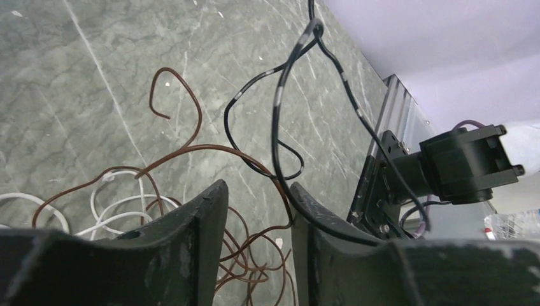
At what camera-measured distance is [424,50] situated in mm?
540

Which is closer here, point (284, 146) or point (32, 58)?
point (32, 58)

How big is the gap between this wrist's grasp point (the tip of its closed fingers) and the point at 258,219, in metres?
0.12

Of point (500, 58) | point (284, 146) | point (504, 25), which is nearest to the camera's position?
point (284, 146)

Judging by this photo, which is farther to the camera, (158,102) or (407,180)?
(407,180)

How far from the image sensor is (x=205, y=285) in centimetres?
9.4

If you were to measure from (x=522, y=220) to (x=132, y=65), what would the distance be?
82.0 centimetres

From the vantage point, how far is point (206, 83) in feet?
0.90

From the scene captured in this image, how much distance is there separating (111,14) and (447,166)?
1.251 feet

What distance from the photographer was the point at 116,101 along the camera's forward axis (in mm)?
214

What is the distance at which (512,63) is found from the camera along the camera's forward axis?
1.617 ft

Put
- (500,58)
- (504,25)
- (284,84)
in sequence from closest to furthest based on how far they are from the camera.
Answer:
(284,84) → (504,25) → (500,58)

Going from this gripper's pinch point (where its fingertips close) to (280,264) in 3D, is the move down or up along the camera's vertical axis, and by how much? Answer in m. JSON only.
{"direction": "down", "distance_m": 0.086}

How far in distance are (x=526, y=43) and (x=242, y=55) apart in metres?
0.50

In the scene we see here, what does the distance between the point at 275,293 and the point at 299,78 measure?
0.27 meters

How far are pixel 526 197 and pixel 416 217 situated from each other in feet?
2.07

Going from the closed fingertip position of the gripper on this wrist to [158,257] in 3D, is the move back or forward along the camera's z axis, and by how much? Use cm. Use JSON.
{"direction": "back", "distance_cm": 9.5}

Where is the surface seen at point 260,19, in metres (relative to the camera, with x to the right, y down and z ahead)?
(-0.012, -0.180, 0.364)

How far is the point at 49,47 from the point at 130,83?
0.185 ft

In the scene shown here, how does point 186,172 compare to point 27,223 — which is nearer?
point 27,223

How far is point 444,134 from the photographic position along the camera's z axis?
1.080ft

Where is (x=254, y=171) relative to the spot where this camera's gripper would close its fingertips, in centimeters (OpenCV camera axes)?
(-0.9, 0.0, 12.7)

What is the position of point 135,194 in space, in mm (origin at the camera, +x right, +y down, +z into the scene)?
(-98, 29, 201)

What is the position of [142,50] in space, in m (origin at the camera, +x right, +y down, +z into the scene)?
(-0.112, -0.092, 0.243)

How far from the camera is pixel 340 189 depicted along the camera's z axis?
35.2 cm

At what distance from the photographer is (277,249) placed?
263mm

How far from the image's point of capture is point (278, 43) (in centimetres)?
37.2
